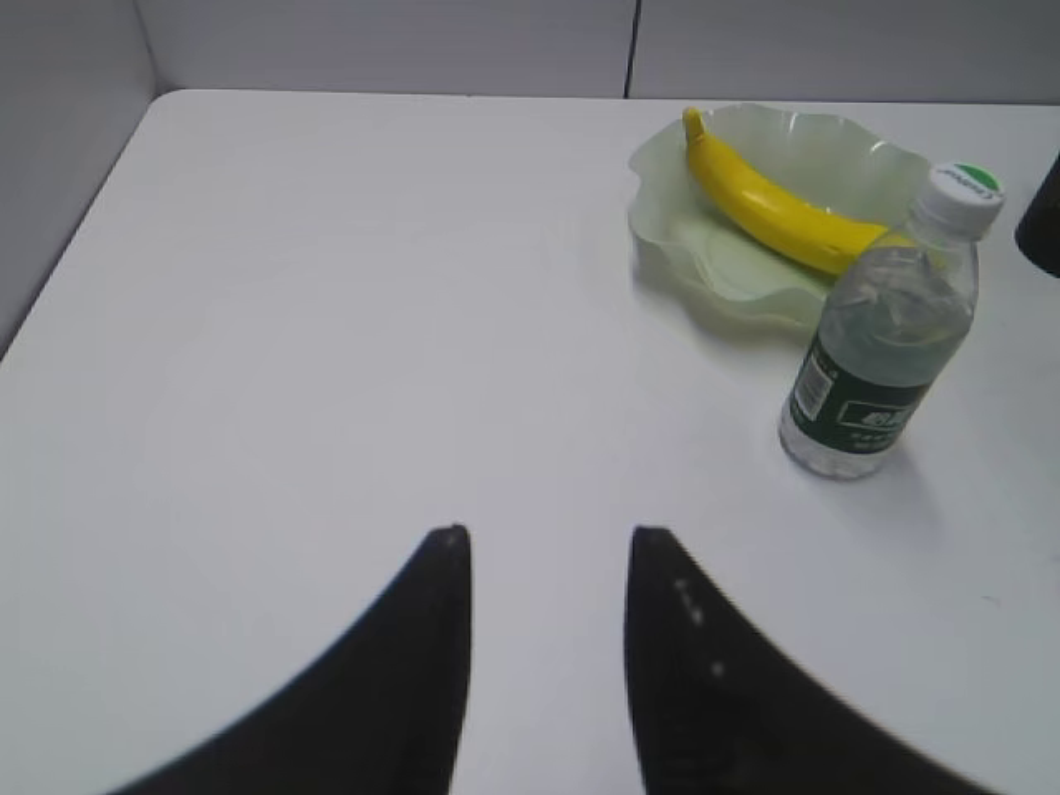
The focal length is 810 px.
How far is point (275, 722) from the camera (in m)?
0.071
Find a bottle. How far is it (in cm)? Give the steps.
Position in the image: (896, 318)
Opposite edges: (801, 462), (989, 174)
Size in the image = √((989 − 801)² + (462 − 174)²) = 344 px
Real size ≈ 16.5 cm
Depth = focal length × real size ÷ size in the image = 810 × 16.5 ÷ 344 = 38.9 cm
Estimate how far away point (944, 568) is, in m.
0.397
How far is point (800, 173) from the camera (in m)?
0.597
